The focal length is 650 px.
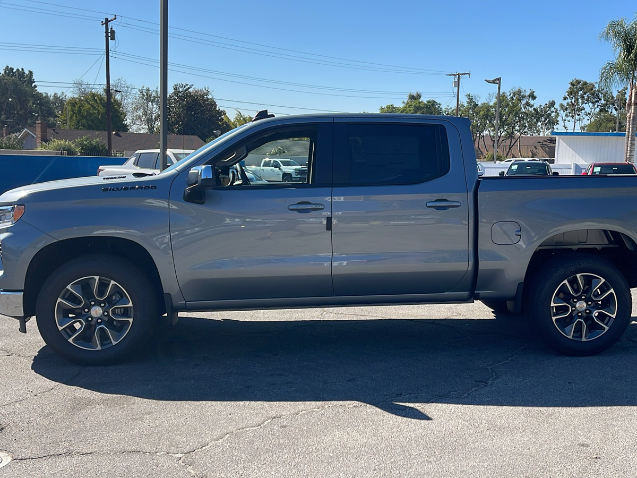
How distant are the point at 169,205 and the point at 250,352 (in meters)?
1.54

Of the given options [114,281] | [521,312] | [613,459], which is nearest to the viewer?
[613,459]

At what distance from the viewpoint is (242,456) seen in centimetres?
379

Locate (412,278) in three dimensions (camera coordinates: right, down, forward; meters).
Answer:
(0.81, 0.34, 5.54)

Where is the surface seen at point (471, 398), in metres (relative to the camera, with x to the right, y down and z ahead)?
(1.11, 1.16, 4.68)

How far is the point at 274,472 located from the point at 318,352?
7.60 feet

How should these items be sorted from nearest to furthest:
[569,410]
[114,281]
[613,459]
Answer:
[613,459] < [569,410] < [114,281]

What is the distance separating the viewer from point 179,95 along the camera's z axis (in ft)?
259

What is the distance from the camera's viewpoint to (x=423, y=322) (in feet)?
23.2

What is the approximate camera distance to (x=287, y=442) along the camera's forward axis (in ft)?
13.1

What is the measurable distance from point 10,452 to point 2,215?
88.1 inches

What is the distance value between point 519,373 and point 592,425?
1086 mm

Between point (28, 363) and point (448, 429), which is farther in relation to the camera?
point (28, 363)

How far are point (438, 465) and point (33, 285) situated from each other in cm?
372

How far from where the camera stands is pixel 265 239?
539cm

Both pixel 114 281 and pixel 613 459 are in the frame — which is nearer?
pixel 613 459

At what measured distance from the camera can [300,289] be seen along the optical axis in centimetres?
550

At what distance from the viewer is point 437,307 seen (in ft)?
25.8

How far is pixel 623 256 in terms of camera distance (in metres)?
6.05

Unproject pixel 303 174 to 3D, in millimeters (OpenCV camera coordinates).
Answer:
(-124, -555, 5597)

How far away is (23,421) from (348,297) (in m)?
2.60

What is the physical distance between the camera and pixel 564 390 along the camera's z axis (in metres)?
4.81

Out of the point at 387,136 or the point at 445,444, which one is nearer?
the point at 445,444
